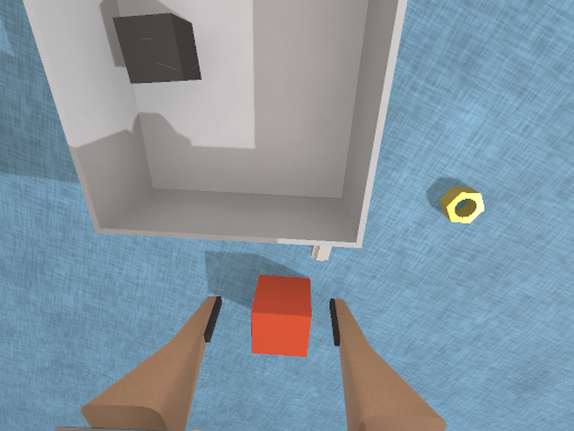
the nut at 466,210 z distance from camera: 17.2 cm
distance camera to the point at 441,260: 19.5 cm
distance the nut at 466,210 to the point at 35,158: 27.1 cm
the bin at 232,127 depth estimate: 15.8 cm
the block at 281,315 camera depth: 17.4 cm
